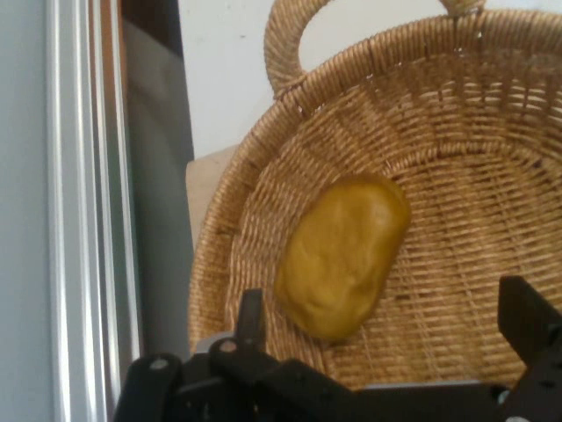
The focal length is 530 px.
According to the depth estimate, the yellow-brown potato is 26.8 cm from the camera.
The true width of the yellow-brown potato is 5.2 cm.
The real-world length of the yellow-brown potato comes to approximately 8.8 cm.
